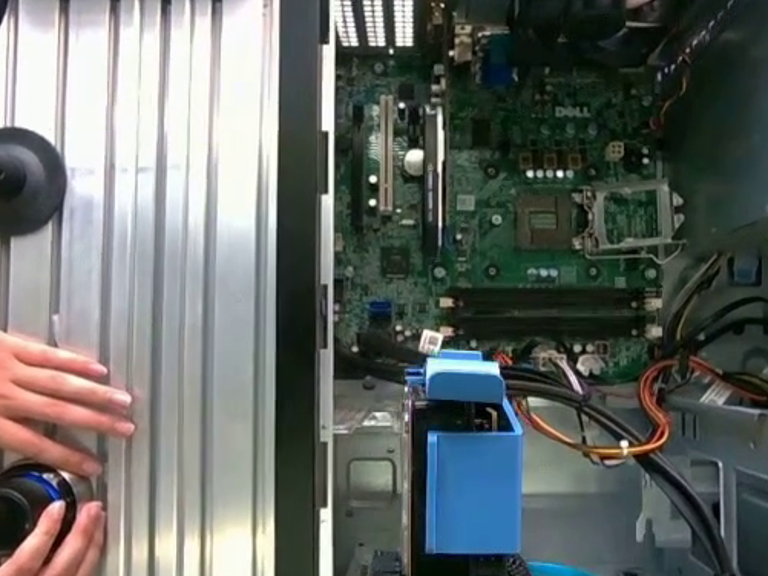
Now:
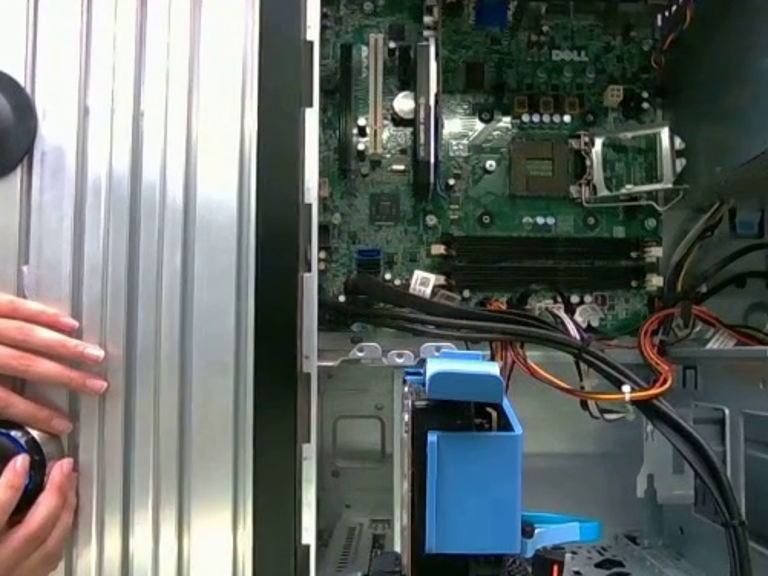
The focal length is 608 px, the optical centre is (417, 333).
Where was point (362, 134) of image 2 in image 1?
[373, 190]
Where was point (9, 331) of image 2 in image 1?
[43, 380]
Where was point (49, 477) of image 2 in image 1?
[77, 520]
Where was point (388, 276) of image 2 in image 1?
[399, 327]
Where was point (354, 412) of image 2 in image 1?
[367, 455]
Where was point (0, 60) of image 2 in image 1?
[32, 121]
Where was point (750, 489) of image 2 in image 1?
[741, 543]
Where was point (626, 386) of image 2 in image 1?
[624, 441]
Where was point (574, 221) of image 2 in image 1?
[576, 272]
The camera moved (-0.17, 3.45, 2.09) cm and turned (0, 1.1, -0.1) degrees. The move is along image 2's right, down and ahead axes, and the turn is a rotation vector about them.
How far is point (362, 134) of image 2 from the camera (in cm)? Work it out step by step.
Same point in image 1: (373, 190)
Lens distortion: small
Without the rotation = (373, 190) rotated by (0, -1.1, 0.1) degrees = (361, 190)
Parallax in y = 190 − 134 = 56 px
Pixels from centre = 190 − 333 = -143 px
Depth = (focal length × move down − pixels from centre × move ahead) / parallax = (608 × 3.45 − (-143) × 2.09) / 56 = (2097.6 − (-298.87)) / 56 = 2396.47 / 56 = 42.8 cm
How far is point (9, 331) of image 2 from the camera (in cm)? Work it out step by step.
Same point in image 1: (43, 380)
Lens distortion: small
Without the rotation = (43, 380) rotated by (0, -1.1, 0.1) degrees = (27, 380)
Parallax in y = 380 − 331 = 49 px
Pixels from centre = 380 − 333 = 47 px
Depth = (focal length × move down − pixels from centre × move ahead) / parallax = (608 × 3.45 − 47 × 2.09) / 49 = (2097.6 − 98.23) / 49 = 1999.37 / 49 = 40.8 cm
